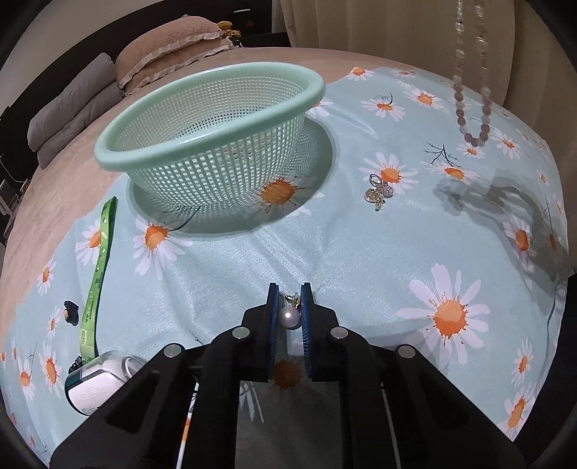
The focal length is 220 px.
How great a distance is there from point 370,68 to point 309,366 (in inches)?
21.95

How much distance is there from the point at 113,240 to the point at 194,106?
18.9 centimetres

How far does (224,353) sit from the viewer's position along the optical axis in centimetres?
6.7

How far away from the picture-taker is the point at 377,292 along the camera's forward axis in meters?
0.122

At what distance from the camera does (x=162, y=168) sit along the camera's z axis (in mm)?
107

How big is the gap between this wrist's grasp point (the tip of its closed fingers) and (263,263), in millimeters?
24

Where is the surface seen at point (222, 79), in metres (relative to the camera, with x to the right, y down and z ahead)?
(-0.082, -0.193, 0.218)

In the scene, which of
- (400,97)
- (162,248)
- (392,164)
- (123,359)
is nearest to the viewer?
(123,359)

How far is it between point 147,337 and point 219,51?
54.18 inches

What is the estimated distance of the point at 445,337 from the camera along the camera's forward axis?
0.094 meters

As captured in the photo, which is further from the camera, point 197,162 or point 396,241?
point 396,241

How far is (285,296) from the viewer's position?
0.125 meters

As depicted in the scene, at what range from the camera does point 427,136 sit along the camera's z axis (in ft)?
0.688

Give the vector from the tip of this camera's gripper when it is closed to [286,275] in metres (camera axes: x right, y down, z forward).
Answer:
(0.000, -0.010, 0.003)

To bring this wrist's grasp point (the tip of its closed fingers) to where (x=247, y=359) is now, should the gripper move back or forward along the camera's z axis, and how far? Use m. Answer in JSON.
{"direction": "back", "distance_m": 0.061}

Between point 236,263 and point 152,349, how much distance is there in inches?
3.33

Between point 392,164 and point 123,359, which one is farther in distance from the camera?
point 392,164

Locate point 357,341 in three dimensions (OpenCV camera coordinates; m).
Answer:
(0.026, 0.039, 0.072)

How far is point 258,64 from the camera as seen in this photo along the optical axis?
0.202 meters

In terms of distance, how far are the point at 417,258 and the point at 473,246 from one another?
5.3 cm

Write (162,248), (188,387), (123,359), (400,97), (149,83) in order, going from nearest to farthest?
(188,387)
(123,359)
(162,248)
(400,97)
(149,83)

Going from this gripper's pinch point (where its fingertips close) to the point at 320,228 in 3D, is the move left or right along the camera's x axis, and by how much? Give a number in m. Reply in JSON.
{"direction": "right", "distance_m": 0.023}

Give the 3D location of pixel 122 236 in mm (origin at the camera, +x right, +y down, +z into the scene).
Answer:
(-148, 2, 159)

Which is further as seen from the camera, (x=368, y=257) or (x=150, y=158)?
(x=368, y=257)

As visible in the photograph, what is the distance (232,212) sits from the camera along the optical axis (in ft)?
0.544

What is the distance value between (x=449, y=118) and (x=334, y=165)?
0.232 meters

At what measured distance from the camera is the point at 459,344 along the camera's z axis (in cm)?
8.8
